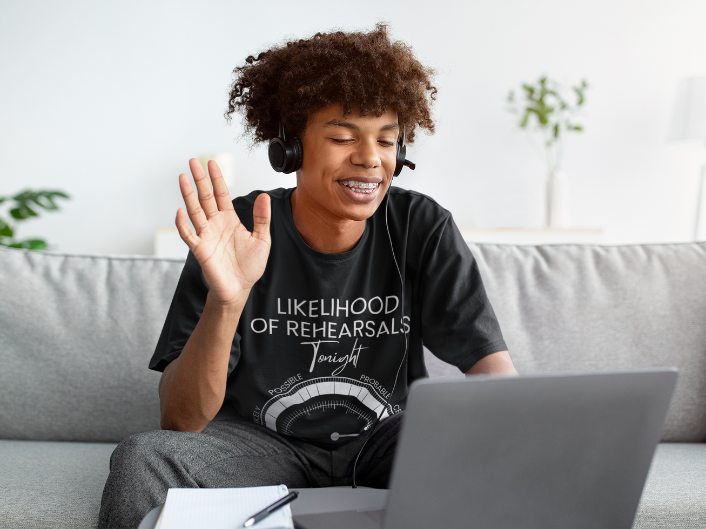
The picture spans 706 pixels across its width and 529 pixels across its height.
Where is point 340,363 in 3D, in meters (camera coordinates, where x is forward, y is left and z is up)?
(1.09, 0.02, -0.19)

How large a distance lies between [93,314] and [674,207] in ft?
10.6

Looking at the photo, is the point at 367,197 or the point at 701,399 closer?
the point at 367,197

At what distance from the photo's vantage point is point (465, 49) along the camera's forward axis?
3323mm

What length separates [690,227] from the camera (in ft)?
11.1

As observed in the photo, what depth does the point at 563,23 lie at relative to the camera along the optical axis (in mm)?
3310

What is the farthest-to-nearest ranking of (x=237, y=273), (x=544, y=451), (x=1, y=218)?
1. (x=1, y=218)
2. (x=237, y=273)
3. (x=544, y=451)

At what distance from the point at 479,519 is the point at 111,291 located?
3.55 feet

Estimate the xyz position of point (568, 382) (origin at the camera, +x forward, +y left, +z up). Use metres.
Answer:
(0.56, -0.21, -0.11)

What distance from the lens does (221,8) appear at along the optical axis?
3.22 m

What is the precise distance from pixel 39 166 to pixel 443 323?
2856mm

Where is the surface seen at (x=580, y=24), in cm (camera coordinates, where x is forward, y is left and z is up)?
(331, -130, 137)

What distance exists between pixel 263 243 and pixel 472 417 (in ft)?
1.60

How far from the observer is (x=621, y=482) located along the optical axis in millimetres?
633

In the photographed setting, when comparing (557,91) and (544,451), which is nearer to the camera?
(544,451)

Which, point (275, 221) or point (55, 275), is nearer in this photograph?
point (275, 221)

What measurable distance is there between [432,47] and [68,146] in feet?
6.93

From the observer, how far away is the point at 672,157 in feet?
11.0

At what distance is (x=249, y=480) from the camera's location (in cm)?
95

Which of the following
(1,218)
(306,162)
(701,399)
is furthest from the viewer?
(1,218)

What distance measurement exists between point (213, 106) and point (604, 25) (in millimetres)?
2278

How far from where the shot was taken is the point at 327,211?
107 centimetres

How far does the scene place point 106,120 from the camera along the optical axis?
10.3ft
